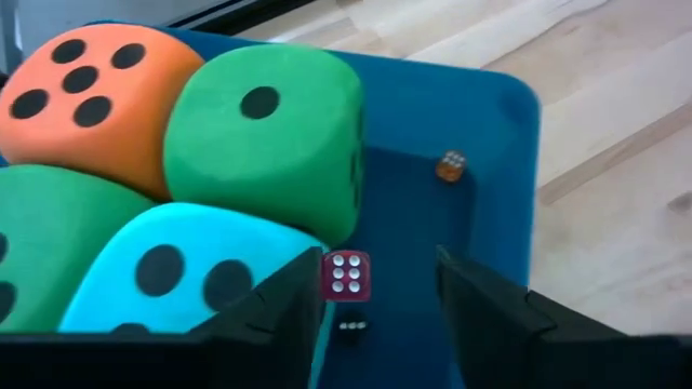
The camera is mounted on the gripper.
Scanning the photo from the right edge inward, does the orange die located at (92,91) show up later than the small red die located at (347,263)?
[a] no
[b] yes
Answer:
b
Someone told to hand over the left one of the small red die located at (347,263) and the orange die located at (92,91), as seen in this photo, gives the small red die located at (347,263). Was that wrong?
[a] yes
[b] no
Answer:
a
